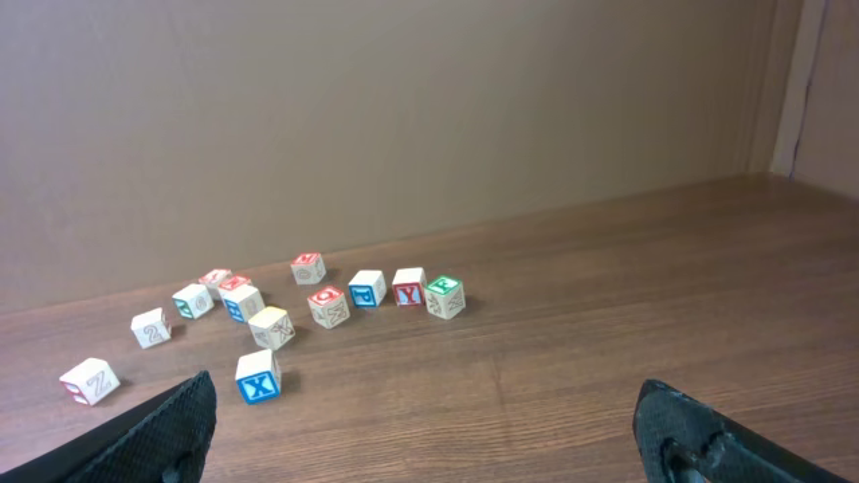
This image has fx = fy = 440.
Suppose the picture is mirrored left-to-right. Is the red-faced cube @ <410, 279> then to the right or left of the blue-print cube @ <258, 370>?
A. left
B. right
A.
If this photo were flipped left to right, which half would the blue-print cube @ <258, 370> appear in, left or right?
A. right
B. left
A.
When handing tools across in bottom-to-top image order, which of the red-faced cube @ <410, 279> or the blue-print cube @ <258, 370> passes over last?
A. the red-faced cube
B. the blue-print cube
A.
